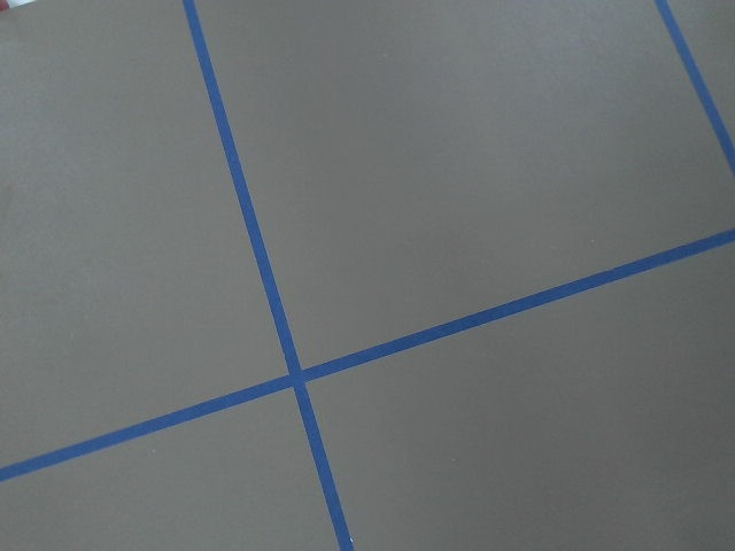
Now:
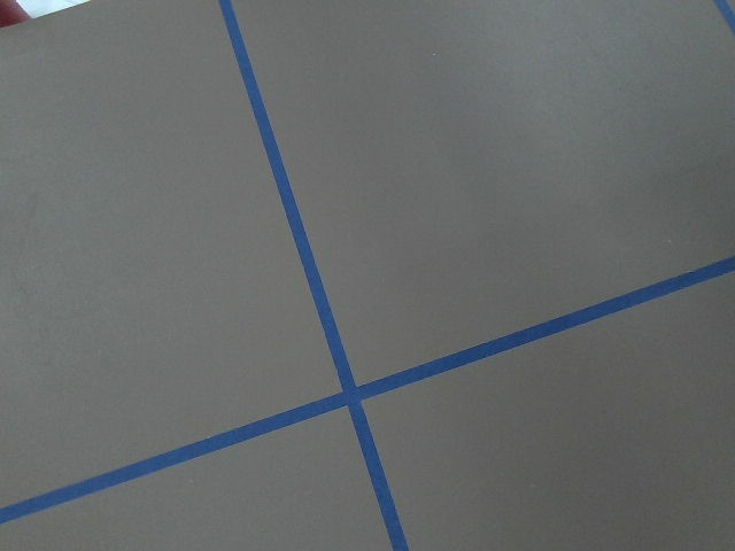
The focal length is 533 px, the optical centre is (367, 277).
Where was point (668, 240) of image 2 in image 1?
[592, 240]
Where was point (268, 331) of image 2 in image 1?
[223, 318]
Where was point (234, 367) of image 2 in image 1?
[193, 351]
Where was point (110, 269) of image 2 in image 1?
[80, 258]
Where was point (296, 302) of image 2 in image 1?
[249, 292]
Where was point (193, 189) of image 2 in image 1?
[155, 185]
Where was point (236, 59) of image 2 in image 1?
[196, 56]
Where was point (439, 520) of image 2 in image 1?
[370, 487]
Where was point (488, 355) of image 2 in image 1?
[421, 343]
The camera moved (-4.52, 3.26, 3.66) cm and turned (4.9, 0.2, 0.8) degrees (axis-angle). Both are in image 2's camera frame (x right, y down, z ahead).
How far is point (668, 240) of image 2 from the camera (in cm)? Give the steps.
Same point in image 1: (592, 240)
Lens distortion: small
Corrected for the turn = (592, 240) rotated by (-4.9, -0.2, -0.8) degrees = (589, 283)
Parallax in x = 589 - 668 = -79 px
Pixels from centre = 589 - 367 = 222 px
Depth = (focal length * move right - pixels from centre * move ahead) / parallax = (533 * (-4.52) - 222 * 3.66) / (-79) = (-2409.16 - 812.52) / (-79) = -3221.68 / (-79) = 40.8 cm
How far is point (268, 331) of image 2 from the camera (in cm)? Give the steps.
Same point in image 1: (223, 318)
Lens distortion: small
Corrected for the turn = (223, 318) rotated by (-4.9, -0.2, -0.8) degrees = (220, 366)
Parallax in x = 220 - 268 = -48 px
Pixels from centre = 220 - 367 = -147 px
Depth = (focal length * move right - pixels from centre * move ahead) / parallax = (533 * (-4.52) - (-147) * 3.66) / (-48) = (-2409.16 - (-538.02)) / (-48) = -1871.14 / (-48) = 39.0 cm
